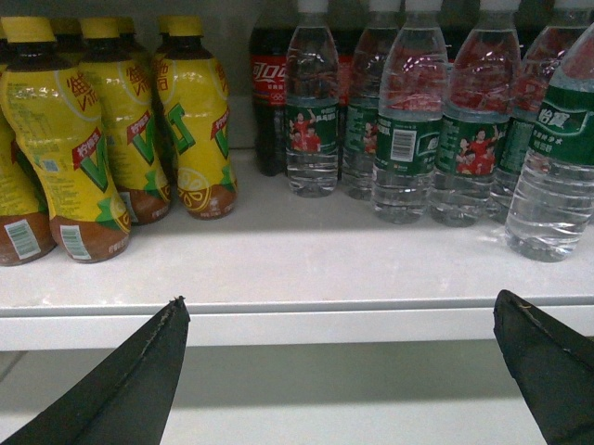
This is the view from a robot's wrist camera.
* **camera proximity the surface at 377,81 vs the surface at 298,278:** The surface at 298,278.
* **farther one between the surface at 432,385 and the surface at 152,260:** The surface at 432,385.
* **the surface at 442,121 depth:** 37 cm.
